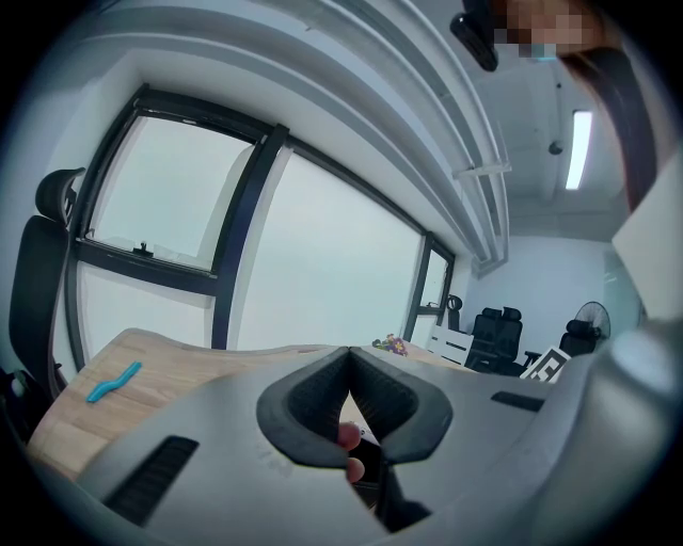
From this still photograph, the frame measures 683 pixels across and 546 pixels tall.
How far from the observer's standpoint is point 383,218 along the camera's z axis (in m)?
1.290

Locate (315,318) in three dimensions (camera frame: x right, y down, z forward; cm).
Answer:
(-19.3, 31.2, 102.5)

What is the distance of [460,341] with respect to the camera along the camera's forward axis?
1049 millimetres

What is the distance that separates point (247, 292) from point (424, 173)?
1.460 metres

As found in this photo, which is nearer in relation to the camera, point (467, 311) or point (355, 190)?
point (355, 190)

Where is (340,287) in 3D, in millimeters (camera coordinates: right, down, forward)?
(-26, 114, 1117)

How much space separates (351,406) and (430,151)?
1393 mm

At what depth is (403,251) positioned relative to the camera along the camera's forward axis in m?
1.503

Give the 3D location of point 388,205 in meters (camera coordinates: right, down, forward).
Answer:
(0.362, -0.539, 1.233)

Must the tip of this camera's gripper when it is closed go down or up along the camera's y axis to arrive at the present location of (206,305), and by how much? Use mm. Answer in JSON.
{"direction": "down", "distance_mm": 113}

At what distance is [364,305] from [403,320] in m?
0.645

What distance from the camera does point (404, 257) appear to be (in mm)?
1521

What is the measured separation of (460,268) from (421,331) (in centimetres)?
110.3

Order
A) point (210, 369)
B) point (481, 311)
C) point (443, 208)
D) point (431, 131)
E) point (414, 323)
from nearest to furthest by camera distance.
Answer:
point (210, 369)
point (431, 131)
point (443, 208)
point (414, 323)
point (481, 311)

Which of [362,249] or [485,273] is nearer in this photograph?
[362,249]

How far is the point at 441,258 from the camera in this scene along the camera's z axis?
1.976 meters

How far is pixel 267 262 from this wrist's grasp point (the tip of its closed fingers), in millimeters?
838

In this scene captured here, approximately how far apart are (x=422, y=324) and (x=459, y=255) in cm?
118.4

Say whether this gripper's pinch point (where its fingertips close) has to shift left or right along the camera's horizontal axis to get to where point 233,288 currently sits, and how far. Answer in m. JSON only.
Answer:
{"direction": "left", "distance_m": 0.519}

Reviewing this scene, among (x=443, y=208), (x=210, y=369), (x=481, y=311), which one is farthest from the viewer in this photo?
(x=481, y=311)

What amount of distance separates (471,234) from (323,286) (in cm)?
203.3

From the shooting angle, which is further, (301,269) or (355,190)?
(355,190)

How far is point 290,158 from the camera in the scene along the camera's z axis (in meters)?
0.806

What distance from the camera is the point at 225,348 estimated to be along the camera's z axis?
637 mm

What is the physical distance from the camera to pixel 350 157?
85.4 centimetres

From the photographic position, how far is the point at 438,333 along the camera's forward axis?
121.2cm

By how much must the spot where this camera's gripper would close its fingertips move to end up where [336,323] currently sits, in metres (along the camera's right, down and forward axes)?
(-0.066, 0.329, 1.022)
